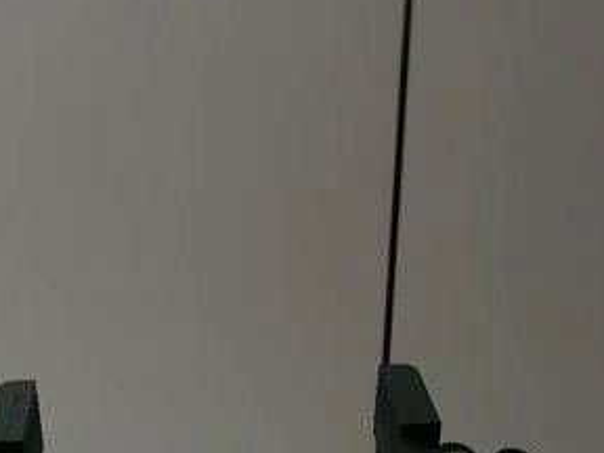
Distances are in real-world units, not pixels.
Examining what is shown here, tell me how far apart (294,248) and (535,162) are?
0.124 meters

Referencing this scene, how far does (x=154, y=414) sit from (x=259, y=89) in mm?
190

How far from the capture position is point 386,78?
405 millimetres

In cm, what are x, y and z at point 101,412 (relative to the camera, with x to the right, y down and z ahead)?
(-11.3, 10.4, 46.3)

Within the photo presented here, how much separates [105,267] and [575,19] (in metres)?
0.263

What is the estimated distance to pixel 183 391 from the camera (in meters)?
0.457

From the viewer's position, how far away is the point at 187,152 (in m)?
0.420

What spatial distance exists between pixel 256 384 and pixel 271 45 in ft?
0.594

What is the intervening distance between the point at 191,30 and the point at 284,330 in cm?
16.3

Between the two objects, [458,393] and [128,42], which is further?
[458,393]

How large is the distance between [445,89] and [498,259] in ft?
0.291

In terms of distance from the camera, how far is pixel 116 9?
1.320 ft

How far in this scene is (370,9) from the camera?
1.302 feet

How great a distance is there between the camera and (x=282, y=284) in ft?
1.434

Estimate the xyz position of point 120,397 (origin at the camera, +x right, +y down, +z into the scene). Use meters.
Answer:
(-0.101, 0.095, 0.460)

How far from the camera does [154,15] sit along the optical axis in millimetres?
402

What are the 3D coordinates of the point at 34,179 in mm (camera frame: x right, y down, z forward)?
(-143, -25, 428)

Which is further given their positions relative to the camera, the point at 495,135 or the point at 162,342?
the point at 162,342

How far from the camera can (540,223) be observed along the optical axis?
42.1cm

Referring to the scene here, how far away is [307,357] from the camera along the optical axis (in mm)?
447

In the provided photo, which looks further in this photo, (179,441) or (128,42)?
(179,441)
